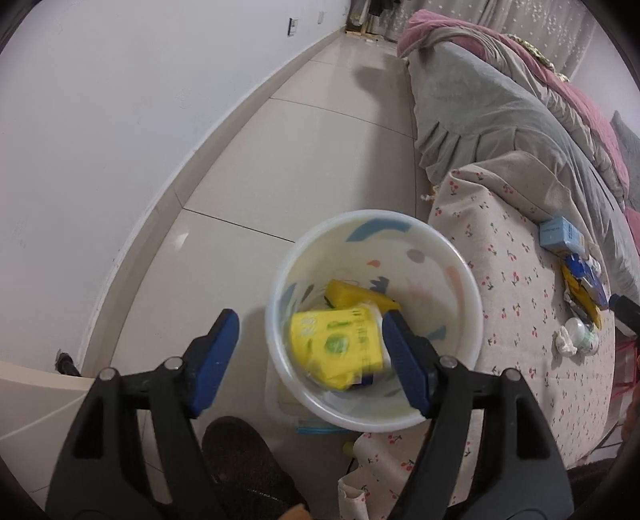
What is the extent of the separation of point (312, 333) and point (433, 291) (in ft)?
0.455

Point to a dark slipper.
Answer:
(240, 460)

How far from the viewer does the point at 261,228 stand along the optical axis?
1.789 feet

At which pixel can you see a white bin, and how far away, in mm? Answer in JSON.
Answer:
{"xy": [280, 276], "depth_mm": 183}

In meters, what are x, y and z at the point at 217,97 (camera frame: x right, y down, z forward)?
(-0.238, -0.401, 0.512)

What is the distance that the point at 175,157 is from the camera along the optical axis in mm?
457

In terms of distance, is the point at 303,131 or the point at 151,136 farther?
the point at 303,131

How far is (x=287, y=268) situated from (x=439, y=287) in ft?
0.515

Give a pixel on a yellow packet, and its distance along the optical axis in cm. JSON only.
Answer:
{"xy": [336, 343], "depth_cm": 18.7}

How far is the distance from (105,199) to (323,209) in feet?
1.555

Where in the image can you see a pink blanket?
(580, 100)

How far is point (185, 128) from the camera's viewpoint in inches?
17.59

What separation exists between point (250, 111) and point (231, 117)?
12.6cm

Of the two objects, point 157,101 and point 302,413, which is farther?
point 157,101

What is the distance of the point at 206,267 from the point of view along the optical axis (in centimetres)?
48.6

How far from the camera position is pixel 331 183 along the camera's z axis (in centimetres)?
63.3

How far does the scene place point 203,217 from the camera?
0.538m

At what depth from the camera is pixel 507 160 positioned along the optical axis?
0.723ft

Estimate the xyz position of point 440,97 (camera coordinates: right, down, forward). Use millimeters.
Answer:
(374, -444, 531)

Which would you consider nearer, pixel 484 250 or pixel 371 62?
pixel 484 250

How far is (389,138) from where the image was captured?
776 mm

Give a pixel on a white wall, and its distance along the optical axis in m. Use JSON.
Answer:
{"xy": [120, 140], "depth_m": 0.285}
